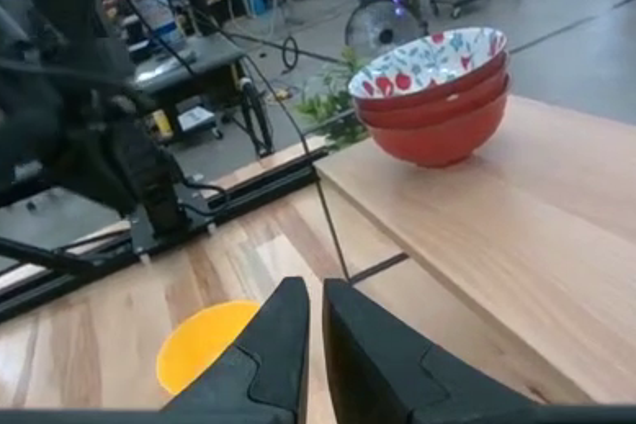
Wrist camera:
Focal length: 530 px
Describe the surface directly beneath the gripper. It is a light wooden tabletop with visible grain and planks of varying tone.
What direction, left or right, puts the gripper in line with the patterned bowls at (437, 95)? right
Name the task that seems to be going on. Handling or stacking bowls with a gripper
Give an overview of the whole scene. A dark two-fingered gripper points over a wooden work surface with a round yellow item on it. To the right, a stack of red bowls with a patterned interior sits on a raised wooden surface. Black equipment, cables, a fan and a green plant are visible in the background of what looks like a workshop or lab.
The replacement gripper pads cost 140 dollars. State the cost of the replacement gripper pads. The replacement gripper pads cost 140 dollars.
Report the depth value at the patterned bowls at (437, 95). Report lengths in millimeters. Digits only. 365
